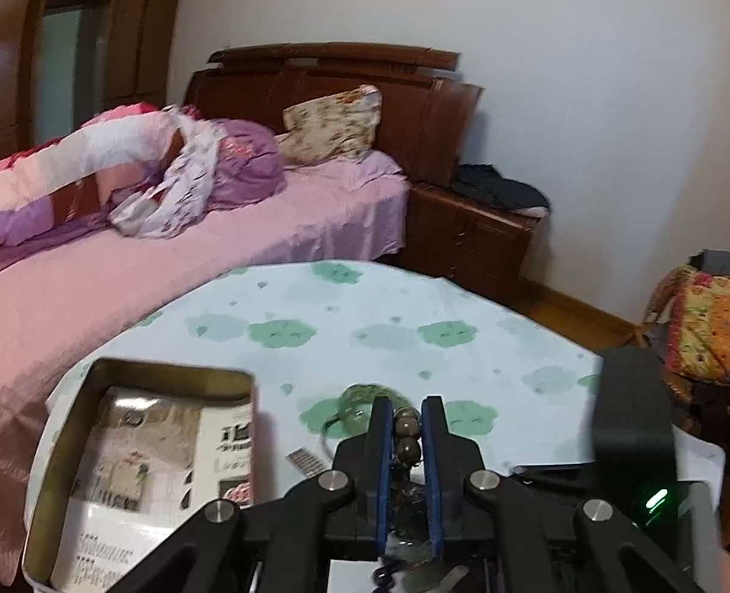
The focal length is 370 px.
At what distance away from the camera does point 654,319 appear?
0.89 meters

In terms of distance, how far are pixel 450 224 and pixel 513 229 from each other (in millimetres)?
253

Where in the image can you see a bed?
[38, 289]

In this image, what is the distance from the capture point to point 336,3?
1.60m

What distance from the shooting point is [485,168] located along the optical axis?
1.58 meters

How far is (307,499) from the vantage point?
0.233 ft

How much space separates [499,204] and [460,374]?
3.872 ft

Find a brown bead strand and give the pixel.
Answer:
[407,435]

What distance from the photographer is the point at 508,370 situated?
0.37 metres

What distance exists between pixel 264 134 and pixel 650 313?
4.662ft

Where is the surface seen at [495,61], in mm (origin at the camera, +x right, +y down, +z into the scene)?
(557, -1078, 1370)

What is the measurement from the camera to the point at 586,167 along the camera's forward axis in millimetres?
1357

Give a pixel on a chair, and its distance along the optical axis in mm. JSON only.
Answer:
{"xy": [657, 306], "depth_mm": 875}

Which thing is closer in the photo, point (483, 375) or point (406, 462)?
point (406, 462)

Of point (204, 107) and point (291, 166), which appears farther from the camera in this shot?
point (204, 107)

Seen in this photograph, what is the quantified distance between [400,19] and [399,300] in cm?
174.8

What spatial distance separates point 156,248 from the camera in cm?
81.8

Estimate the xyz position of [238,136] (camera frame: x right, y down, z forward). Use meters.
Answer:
(-0.441, -0.546, 1.138)

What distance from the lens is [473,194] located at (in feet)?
4.66

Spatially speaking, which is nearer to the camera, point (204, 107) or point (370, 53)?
point (370, 53)
